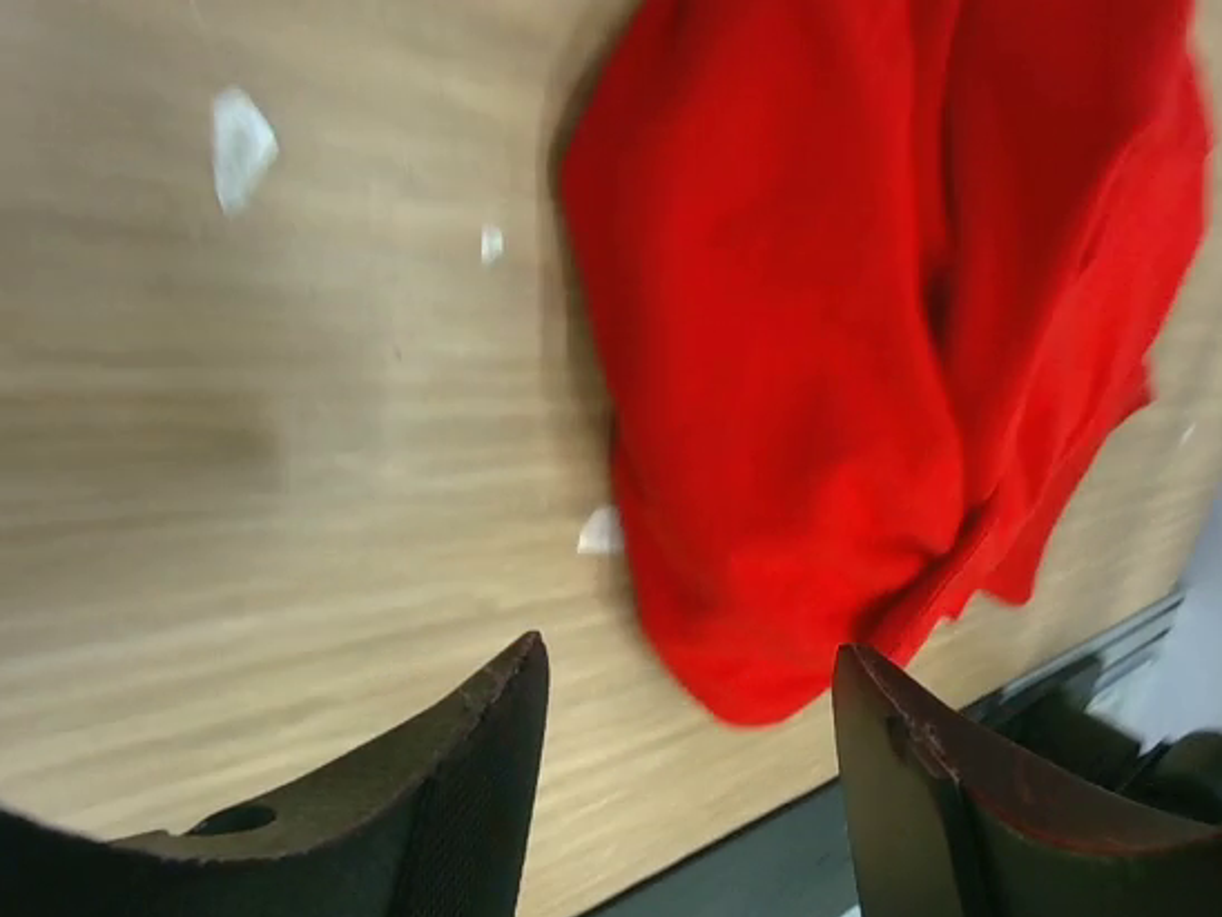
So which is further, the red cloth at column 884, row 235 or the small white scrap at column 246, row 143?
the red cloth
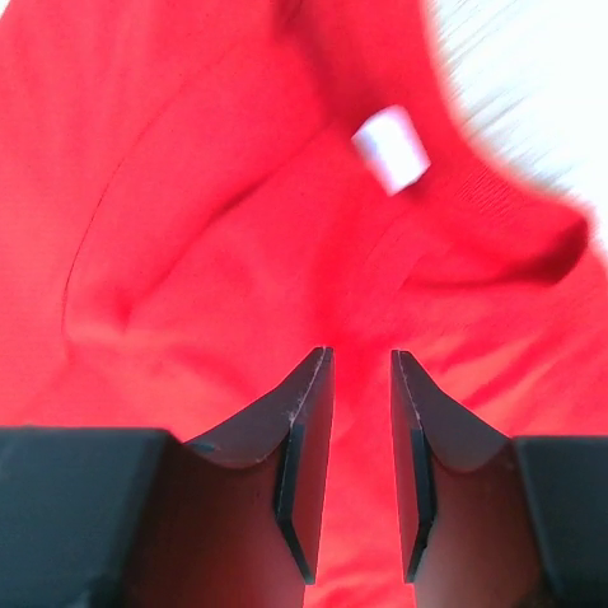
So which is further, the white label at column 387, row 143 or the red cloth at column 178, row 225?
the red cloth
